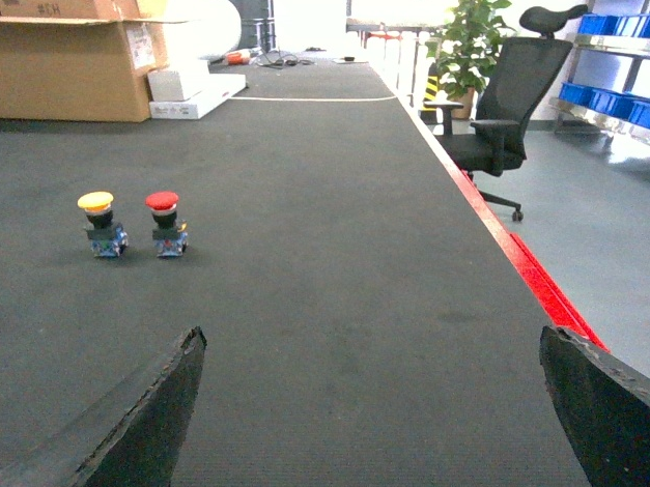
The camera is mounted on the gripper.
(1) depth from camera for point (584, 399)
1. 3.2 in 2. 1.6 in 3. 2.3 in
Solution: 1.
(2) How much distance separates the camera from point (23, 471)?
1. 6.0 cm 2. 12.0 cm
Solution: 1.
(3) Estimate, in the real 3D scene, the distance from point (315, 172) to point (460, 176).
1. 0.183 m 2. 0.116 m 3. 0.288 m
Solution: 3.
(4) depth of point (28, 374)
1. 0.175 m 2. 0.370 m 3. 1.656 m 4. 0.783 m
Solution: 2.
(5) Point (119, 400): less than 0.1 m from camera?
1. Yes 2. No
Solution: 1.
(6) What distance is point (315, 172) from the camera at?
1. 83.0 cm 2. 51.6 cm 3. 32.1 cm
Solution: 1.
